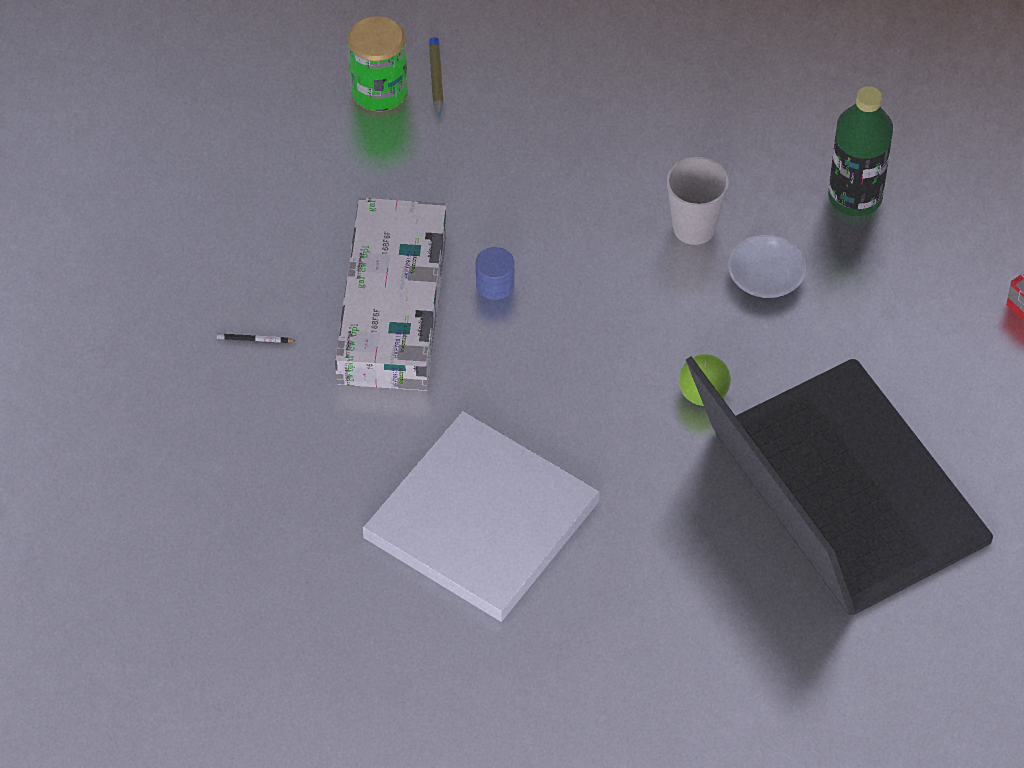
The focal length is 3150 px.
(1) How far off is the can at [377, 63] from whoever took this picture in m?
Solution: about 4.00 m
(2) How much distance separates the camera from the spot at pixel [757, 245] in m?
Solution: about 3.94 m
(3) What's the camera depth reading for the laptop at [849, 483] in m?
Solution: about 3.74 m
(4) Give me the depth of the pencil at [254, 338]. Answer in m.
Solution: about 3.87 m
